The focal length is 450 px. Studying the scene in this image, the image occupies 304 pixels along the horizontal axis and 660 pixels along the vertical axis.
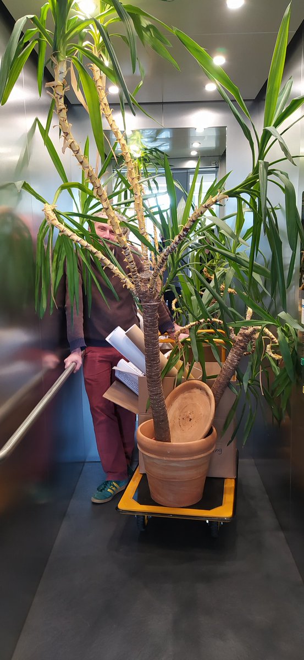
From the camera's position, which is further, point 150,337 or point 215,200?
point 150,337

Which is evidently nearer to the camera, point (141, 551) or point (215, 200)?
point (215, 200)

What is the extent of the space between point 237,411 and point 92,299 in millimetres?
1177

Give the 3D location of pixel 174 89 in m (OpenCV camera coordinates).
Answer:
(0.13, -1.36, 2.56)

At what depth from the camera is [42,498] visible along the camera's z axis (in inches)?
77.1

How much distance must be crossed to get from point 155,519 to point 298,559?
708 mm

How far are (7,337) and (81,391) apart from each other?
1416 millimetres

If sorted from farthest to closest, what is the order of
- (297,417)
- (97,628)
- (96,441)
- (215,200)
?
(96,441), (297,417), (97,628), (215,200)

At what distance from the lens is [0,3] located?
5.19ft

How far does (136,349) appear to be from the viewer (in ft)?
6.95

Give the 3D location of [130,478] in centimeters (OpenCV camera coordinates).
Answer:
(-13, 87, 266)

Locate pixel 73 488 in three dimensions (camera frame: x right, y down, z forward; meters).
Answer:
(-0.45, 0.90, 2.58)

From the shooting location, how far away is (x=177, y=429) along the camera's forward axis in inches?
79.4

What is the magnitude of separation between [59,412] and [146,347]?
894mm

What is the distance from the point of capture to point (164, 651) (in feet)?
4.94

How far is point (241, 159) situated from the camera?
2.82m

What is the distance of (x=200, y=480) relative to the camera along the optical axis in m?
1.90

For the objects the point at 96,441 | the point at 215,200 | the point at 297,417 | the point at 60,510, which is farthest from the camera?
the point at 96,441

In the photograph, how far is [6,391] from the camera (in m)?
1.52

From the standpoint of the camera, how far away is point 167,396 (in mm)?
2137

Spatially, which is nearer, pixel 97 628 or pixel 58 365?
pixel 97 628

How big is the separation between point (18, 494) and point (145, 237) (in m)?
1.02

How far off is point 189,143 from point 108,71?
1.64 m
